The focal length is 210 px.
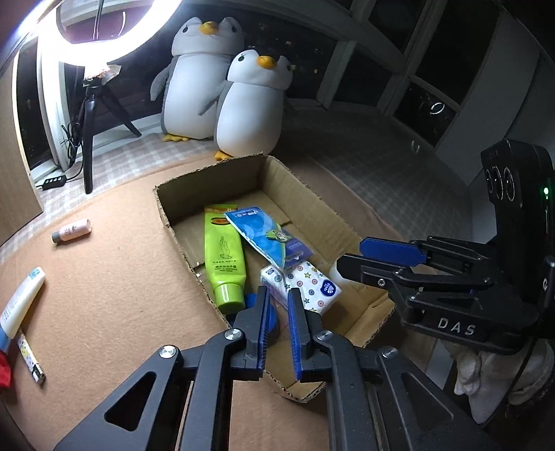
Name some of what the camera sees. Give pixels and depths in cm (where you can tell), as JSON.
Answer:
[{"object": "patterned tissue pack", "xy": [309, 284], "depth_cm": 21.5}, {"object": "cardboard box", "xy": [284, 187], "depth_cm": 29.8}, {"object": "tan blanket", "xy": [121, 278], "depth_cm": 19.8}, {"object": "white tube", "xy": [23, 301]}, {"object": "small pink bottle", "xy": [70, 230]}, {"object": "green tube", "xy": [225, 256], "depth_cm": 22.4}]

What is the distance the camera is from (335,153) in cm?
50.6

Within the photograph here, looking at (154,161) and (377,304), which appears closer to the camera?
(377,304)

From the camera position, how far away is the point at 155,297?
0.20 meters

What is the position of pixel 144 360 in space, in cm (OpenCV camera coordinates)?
(-13.6, 12.5, 15.6)

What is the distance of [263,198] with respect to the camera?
1.057 feet

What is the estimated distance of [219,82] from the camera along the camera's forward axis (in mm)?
298

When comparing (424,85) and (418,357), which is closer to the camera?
(418,357)

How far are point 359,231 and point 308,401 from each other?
269 mm

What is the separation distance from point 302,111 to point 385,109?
2.951 feet

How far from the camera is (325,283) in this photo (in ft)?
0.72

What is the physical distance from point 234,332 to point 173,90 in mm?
430

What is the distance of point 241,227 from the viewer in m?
0.25

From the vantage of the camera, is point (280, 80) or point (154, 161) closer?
point (280, 80)

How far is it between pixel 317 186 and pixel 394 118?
4.329 feet

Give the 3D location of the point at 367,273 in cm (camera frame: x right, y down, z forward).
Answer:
(6.0, 2.5, 13.4)

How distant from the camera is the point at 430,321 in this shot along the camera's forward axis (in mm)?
76

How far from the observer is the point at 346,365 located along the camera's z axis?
0.06 m
